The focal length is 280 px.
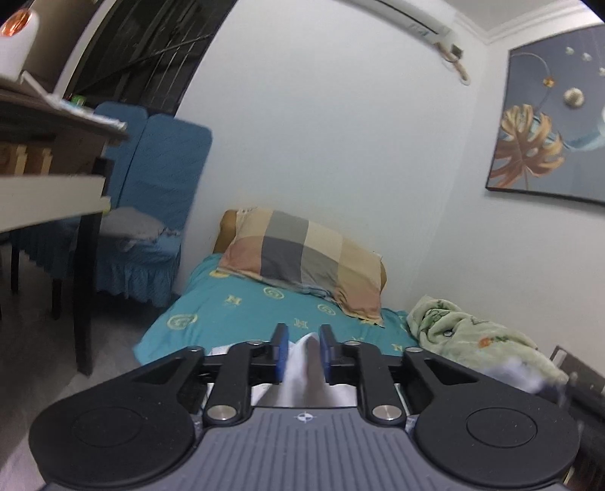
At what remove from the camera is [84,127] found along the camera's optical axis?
38.7 centimetres

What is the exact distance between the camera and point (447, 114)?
134.4 centimetres

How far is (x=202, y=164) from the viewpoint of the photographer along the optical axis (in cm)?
123.3

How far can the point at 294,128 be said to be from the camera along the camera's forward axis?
125.4 centimetres

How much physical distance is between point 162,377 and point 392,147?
151.0 cm

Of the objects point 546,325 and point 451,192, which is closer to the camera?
point 546,325

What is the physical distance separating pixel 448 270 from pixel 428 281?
15.8 centimetres

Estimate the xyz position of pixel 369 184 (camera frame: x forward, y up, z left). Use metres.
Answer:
(1.374, 0.408, -0.320)

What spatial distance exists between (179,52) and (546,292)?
6.699 ft

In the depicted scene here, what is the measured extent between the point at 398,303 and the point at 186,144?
1395 millimetres

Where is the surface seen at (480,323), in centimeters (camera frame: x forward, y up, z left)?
(73.0, -17.5, -52.5)

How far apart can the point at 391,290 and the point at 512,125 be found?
113.0 cm

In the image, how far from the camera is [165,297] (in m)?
0.985

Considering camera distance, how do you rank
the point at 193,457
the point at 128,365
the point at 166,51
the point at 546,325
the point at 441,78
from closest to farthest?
the point at 193,457
the point at 546,325
the point at 128,365
the point at 166,51
the point at 441,78

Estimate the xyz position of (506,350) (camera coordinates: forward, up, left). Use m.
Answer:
(0.563, -0.216, -0.503)

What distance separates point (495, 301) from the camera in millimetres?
982

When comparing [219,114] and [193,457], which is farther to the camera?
[219,114]

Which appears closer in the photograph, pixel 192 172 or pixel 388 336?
pixel 388 336

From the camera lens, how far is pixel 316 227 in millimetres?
1243

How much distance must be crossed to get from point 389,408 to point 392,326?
3.680 feet

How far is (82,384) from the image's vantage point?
2.105 feet

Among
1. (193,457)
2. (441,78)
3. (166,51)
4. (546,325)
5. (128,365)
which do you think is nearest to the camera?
(193,457)

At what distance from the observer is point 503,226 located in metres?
1.028
